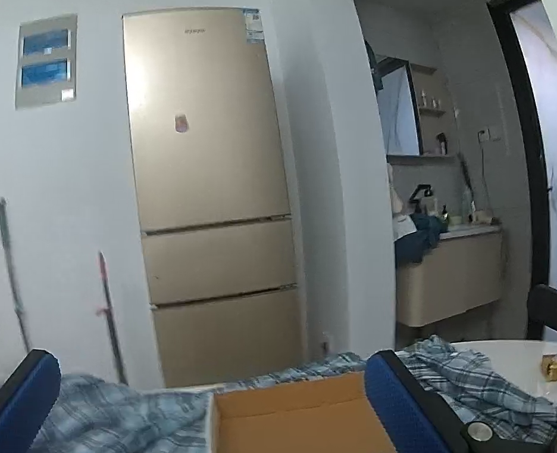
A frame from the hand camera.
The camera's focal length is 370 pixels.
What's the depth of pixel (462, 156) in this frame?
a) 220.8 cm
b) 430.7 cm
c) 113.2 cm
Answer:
a
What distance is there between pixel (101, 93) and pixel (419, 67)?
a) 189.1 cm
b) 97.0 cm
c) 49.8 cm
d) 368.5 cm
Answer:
a
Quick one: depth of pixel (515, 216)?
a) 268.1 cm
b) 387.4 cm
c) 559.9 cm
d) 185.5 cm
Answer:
d
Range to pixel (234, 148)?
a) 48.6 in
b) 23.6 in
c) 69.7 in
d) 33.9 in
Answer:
a
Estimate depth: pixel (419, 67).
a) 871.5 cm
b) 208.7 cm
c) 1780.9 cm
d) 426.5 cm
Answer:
b
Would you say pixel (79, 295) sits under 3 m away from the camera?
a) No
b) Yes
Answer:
b
